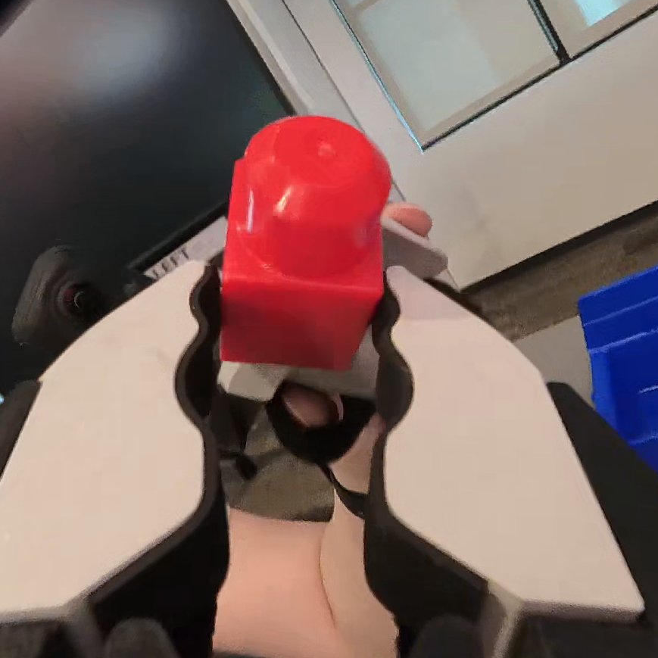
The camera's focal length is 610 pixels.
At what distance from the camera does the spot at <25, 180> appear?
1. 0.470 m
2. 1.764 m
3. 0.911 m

2.

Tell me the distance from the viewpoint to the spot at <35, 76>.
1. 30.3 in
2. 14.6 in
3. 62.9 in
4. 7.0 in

3.

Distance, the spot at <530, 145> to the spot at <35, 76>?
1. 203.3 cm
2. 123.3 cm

1.

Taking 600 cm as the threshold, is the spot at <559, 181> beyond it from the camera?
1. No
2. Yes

1.

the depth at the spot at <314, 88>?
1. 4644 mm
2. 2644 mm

2.

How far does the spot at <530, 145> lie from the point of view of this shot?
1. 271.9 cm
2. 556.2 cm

1.

